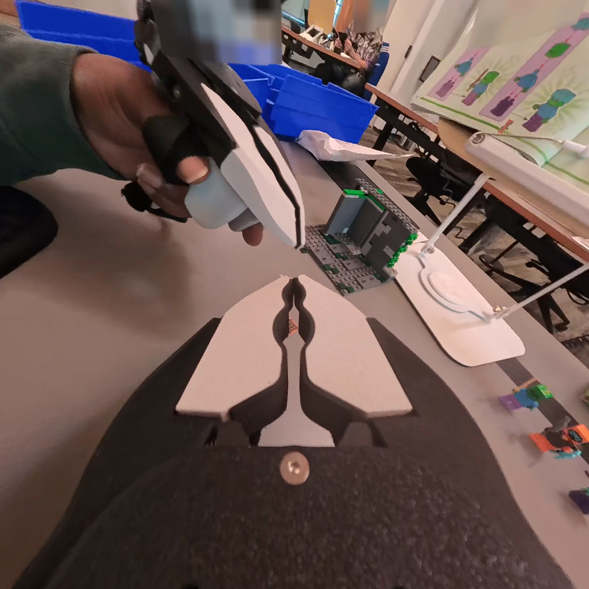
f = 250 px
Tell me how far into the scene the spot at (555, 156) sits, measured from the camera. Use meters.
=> 0.246 m.
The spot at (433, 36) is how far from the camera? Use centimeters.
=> 379.0 cm.
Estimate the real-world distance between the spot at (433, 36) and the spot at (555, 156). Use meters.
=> 5.532 m.
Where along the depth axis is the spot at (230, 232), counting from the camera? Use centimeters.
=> 30.2 cm.
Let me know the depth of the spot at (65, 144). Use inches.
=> 6.4 in.
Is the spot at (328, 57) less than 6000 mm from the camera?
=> Yep.
